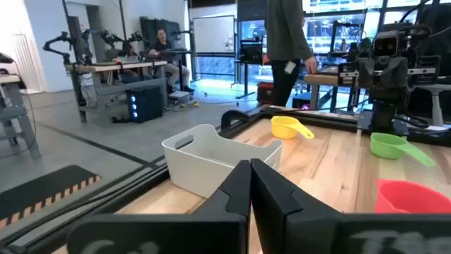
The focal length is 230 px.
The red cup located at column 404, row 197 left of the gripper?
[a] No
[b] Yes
[a] No

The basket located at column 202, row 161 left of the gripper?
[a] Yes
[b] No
[a] Yes

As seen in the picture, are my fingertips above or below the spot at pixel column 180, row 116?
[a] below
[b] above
[a] below

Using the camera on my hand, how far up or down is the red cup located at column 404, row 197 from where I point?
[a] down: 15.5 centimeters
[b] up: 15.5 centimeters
[a] down: 15.5 centimeters

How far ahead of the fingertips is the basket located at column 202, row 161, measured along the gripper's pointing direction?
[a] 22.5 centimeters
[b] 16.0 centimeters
[a] 22.5 centimeters

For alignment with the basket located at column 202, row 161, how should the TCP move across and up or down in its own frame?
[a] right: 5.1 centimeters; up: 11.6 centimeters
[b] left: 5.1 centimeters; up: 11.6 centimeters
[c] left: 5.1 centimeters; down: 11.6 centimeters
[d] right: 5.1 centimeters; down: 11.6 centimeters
[c] left: 5.1 centimeters; down: 11.6 centimeters

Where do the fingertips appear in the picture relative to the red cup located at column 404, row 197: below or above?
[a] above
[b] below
[a] above

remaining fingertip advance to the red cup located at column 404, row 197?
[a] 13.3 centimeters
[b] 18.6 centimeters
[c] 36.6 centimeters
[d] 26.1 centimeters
[b] 18.6 centimeters

